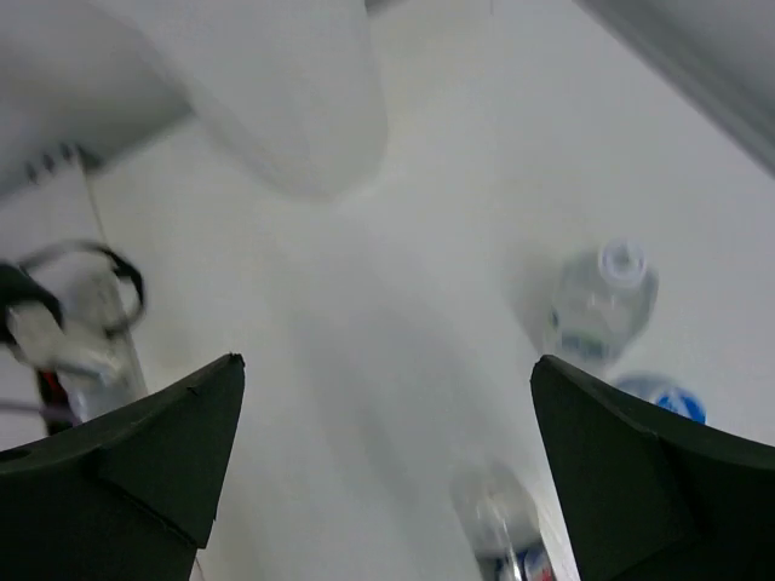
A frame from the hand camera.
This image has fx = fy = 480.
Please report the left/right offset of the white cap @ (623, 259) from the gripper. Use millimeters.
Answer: Right by 140 millimeters.
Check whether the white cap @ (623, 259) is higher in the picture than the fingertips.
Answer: Yes.
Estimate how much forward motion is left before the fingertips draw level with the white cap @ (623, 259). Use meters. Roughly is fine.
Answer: 0.12 meters.
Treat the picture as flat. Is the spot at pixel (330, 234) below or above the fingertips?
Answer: Above.
